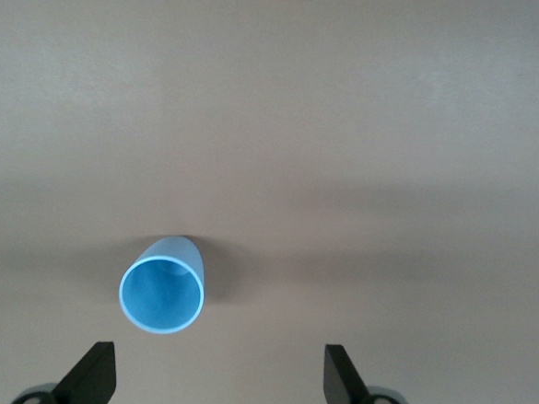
**From the camera, how far is the cup at (161, 293) in millimetres?**
402

**The cup at (161, 293), left of the hand or right of it?**
left

